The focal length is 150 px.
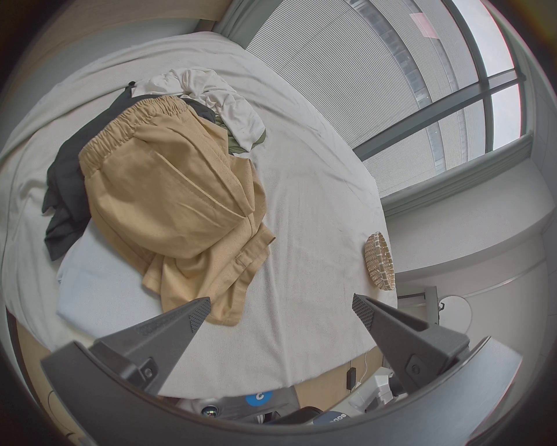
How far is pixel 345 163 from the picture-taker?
2.811ft

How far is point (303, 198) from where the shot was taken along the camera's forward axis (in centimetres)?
43.6

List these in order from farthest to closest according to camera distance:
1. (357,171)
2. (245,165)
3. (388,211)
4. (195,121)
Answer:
(388,211) > (357,171) > (245,165) > (195,121)

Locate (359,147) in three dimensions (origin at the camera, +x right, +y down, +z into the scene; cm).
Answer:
(81.5, -74.6, 129.7)

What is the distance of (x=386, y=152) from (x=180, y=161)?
1673 mm

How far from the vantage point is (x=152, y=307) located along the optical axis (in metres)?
0.135

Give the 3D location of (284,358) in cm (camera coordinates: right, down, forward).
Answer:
(1.3, 27.5, 24.0)

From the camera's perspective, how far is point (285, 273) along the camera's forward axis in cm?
31.6

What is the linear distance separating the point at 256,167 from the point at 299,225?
0.598 ft

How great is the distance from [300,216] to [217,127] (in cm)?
28.9

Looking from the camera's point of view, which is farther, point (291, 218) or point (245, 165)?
point (291, 218)

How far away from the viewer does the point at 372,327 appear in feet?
0.214

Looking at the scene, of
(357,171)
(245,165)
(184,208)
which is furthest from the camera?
(357,171)

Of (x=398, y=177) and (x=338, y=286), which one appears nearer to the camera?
(x=338, y=286)

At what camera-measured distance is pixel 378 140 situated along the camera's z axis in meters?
1.137

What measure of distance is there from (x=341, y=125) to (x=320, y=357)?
1.555 meters

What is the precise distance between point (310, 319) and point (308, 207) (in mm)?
302

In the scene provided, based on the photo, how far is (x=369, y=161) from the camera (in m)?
1.316

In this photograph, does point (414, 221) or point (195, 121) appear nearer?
point (195, 121)

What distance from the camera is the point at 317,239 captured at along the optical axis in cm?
42.4

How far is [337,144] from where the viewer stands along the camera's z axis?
91.6cm

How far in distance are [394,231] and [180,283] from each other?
230.7cm

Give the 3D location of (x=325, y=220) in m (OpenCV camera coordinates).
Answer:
(0.155, -0.008, 0.479)
